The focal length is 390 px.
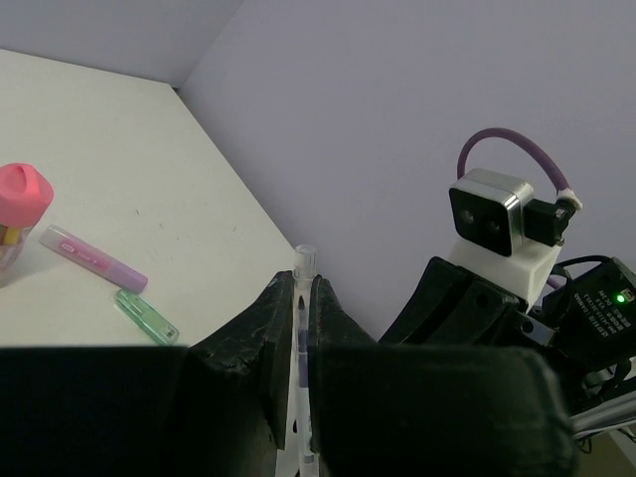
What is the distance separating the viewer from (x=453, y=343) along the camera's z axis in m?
0.213

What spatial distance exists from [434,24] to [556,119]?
25.3 centimetres

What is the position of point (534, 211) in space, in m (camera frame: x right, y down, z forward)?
(0.115, -0.016, 0.206)

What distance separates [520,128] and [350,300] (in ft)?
1.440

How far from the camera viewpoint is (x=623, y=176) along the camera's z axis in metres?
0.591

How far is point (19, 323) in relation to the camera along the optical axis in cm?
35.2

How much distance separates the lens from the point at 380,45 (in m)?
0.686

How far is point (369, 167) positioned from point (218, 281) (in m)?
0.354

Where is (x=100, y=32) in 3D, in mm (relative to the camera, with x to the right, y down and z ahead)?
(-350, -338, 622)

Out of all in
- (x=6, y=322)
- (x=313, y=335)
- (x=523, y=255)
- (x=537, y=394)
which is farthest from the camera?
(x=6, y=322)

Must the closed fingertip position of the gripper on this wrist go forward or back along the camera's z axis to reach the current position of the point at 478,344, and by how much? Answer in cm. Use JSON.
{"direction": "forward", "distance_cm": 5.9}

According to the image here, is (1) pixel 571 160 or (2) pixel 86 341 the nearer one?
(2) pixel 86 341

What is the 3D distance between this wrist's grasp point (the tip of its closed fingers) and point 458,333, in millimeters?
111

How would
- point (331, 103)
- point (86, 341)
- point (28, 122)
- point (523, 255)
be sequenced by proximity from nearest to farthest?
point (523, 255) < point (86, 341) < point (28, 122) < point (331, 103)

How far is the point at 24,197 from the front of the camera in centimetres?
29.1

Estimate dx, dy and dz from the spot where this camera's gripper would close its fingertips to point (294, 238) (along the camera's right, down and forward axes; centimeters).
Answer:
(-4.3, -2.3, 67.4)

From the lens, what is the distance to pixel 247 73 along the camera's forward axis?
789 mm

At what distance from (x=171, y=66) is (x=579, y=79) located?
28.81 inches

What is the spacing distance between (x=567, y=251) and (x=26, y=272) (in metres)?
0.750

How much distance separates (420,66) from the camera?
66.8 centimetres

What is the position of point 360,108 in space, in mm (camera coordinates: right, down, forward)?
(78, -247, 721)

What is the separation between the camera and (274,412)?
0.252ft

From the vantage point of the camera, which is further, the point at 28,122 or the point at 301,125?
the point at 301,125

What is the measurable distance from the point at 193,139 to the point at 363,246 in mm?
393

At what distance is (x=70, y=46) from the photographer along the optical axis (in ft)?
2.000

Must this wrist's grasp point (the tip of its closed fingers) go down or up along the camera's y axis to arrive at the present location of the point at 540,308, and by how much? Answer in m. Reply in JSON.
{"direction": "down", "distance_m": 0.028}

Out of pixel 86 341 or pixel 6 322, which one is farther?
pixel 86 341
